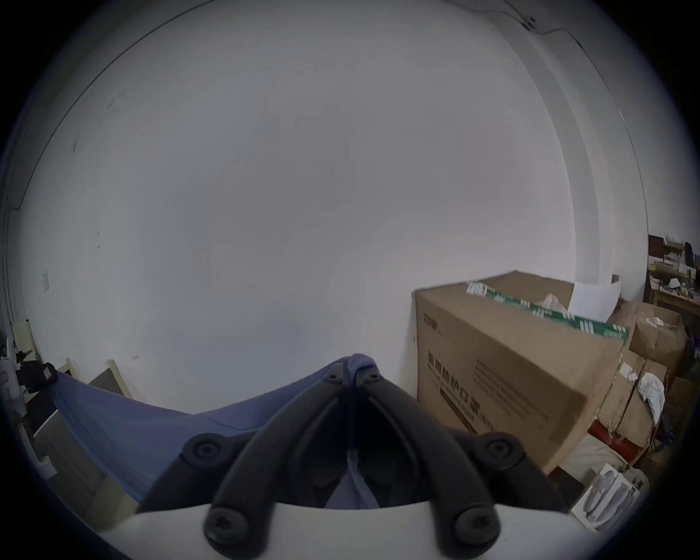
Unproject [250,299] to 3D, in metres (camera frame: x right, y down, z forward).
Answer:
(-0.325, 0.061, 0.626)

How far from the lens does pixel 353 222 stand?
2.077 ft

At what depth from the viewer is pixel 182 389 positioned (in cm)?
63.6

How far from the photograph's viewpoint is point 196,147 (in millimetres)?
500

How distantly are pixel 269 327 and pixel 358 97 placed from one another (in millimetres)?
865

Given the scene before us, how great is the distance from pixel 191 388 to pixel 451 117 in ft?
5.13

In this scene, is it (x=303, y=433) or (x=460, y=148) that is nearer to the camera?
(x=303, y=433)

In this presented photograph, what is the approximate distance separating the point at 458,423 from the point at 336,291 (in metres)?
0.56

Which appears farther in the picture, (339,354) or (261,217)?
(339,354)

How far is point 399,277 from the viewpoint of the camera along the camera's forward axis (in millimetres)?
686

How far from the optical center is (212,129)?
49.7 cm

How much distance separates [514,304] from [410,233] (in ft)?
1.31

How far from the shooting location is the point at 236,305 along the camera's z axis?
622 mm

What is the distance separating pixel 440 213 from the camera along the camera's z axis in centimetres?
66.3

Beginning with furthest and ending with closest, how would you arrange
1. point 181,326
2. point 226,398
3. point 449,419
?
1. point 226,398
2. point 181,326
3. point 449,419

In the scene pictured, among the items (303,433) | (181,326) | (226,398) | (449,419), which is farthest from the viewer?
(226,398)

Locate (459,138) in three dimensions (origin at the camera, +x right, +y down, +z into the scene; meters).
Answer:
(0.429, -0.556, 0.615)

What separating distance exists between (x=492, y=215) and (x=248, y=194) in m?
0.91

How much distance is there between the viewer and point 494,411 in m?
0.31

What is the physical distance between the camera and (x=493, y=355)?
1.078ft

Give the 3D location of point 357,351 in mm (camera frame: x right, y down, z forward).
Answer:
(27, 253, 711)

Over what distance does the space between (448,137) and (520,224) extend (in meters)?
0.50

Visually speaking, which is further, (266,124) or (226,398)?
(226,398)
